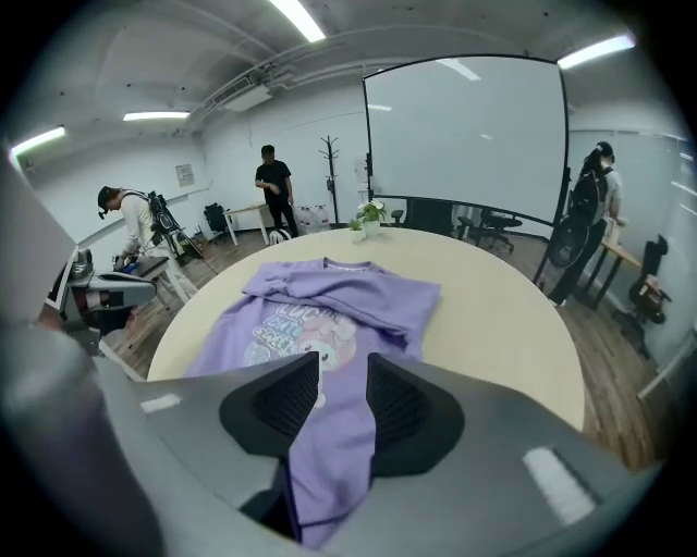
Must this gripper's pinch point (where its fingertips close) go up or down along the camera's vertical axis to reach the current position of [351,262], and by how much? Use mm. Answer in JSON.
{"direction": "up", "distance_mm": 86}

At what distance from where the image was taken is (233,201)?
359.3 centimetres

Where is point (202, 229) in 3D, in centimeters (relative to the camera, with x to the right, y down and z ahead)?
(-387.0, -121.1, 353.8)

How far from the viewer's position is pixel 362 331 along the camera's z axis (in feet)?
0.820

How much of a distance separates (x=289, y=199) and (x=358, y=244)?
2.319 meters

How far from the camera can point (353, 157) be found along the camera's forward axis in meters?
2.541

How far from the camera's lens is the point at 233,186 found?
3377 mm

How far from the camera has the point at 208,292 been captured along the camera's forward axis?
42.0 cm

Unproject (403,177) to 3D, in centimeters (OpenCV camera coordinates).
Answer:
(38.4, -63.6, 96.8)

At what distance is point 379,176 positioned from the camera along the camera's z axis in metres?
1.070

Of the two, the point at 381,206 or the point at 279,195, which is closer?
the point at 381,206

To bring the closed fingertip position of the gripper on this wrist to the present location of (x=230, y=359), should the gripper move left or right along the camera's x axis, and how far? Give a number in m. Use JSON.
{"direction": "left", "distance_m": 0.186}

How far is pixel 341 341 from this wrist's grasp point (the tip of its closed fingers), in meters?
0.145

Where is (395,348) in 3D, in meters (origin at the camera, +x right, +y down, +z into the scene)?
(0.073, 0.109, 0.221)

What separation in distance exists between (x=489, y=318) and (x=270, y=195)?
2.806m

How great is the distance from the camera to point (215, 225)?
11.868 ft

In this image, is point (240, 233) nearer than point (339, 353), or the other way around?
point (339, 353)

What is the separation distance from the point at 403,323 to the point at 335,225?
319.4cm

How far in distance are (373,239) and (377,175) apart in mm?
734

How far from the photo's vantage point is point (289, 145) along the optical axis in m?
2.663

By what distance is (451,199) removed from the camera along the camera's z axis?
0.845 meters

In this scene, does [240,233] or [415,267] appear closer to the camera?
[415,267]

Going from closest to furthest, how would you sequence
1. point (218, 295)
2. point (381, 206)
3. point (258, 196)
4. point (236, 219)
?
point (218, 295) → point (381, 206) → point (258, 196) → point (236, 219)

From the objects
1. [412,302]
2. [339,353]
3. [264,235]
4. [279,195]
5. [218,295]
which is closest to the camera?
[339,353]

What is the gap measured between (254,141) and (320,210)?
2262mm

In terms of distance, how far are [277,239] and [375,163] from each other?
1695 millimetres

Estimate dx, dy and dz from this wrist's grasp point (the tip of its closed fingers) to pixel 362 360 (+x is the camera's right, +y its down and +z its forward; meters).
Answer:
(0.029, 0.064, 0.099)
